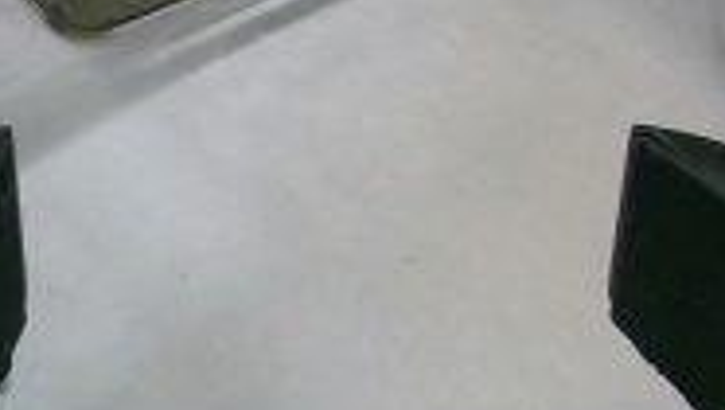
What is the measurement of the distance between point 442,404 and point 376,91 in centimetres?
9.6

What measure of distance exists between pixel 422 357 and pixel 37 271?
8.8 centimetres

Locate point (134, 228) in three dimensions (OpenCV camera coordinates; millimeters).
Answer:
(-53, 5, 192)

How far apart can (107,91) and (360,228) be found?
7.4 centimetres

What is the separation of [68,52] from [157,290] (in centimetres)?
7.6

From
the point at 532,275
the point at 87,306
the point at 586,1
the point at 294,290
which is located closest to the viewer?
the point at 87,306

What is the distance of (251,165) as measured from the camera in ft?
0.71

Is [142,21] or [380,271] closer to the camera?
[380,271]

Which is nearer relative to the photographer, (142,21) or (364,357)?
(364,357)

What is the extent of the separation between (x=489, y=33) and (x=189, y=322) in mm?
157

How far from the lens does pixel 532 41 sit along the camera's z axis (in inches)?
11.64

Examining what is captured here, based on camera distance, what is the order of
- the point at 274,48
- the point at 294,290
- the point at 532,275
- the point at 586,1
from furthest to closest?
1. the point at 586,1
2. the point at 274,48
3. the point at 532,275
4. the point at 294,290

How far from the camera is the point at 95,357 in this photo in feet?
0.56

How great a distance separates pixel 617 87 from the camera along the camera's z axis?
0.29 meters

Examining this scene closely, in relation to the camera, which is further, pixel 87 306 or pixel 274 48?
pixel 274 48

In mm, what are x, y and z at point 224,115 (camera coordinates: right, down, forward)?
(-38, -24, 224)

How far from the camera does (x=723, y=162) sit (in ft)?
0.31

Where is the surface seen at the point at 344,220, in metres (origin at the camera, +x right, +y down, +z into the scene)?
(-0.005, 0.004, 0.216)

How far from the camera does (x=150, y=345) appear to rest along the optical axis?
0.18m

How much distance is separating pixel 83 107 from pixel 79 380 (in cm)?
7.4

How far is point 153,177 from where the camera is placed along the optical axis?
20.3 centimetres

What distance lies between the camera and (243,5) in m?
0.25

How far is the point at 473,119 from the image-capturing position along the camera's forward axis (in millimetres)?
258
